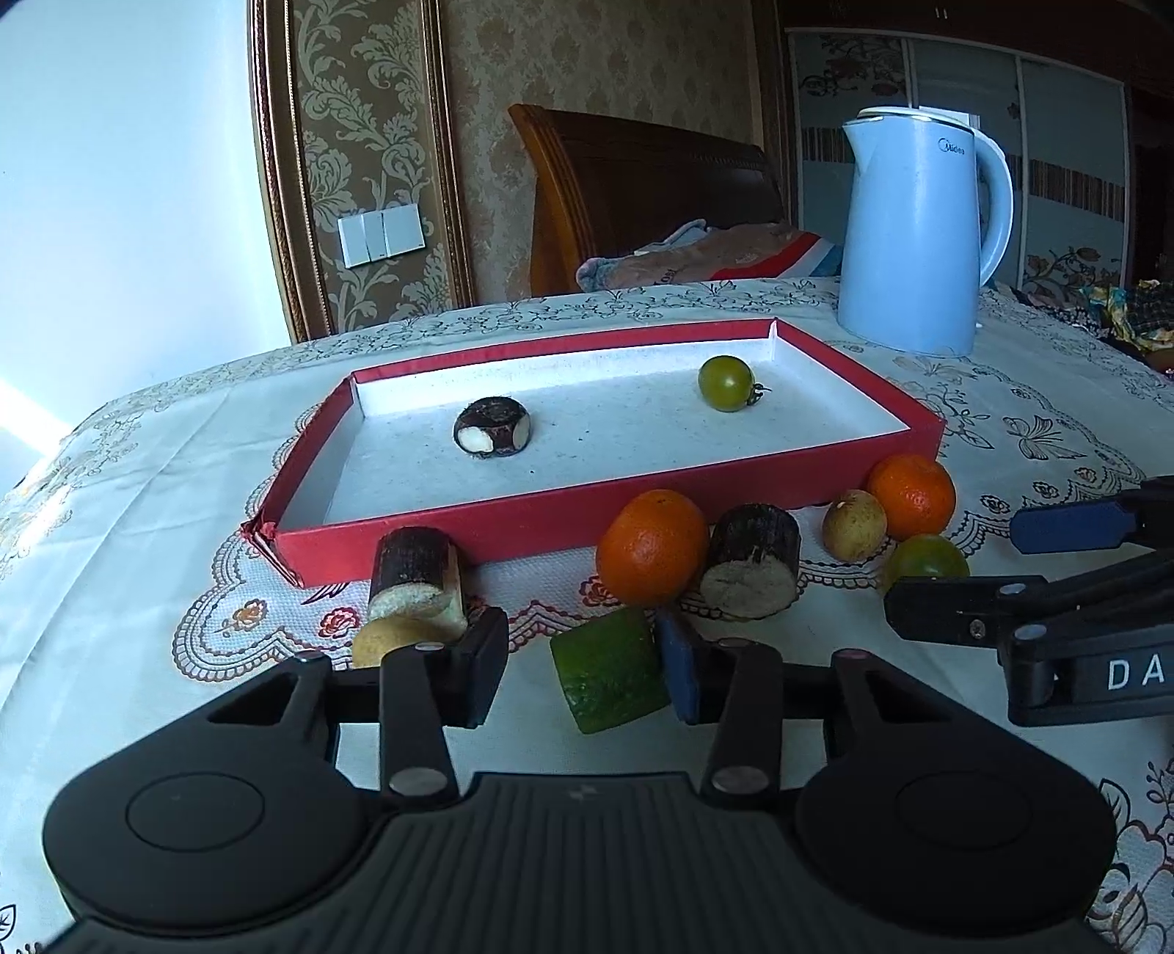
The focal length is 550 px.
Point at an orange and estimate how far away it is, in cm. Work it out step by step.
Position in the image: (650, 555)
Edges: (617, 597), (690, 501)
Apparent span = √((690 − 617)² + (597 − 501)²) = 121 px
Real span ≈ 4.2 cm
Distance from the camera = focal length × real span ÷ apparent span = 550 × 4.2 ÷ 121 = 19.1 cm
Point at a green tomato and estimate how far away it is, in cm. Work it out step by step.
Position in the image: (727, 385)
Edges: (714, 357), (739, 409)
Apparent span = √((739 − 714)² + (409 − 357)²) = 58 px
Real span ≈ 3.4 cm
Distance from the camera = focal length × real span ÷ apparent span = 550 × 3.4 ÷ 58 = 32.2 cm
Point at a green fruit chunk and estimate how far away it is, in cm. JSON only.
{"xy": [605, 660], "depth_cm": 13.8}
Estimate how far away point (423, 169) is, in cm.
88.3
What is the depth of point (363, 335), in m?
0.57
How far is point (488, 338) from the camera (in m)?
0.49
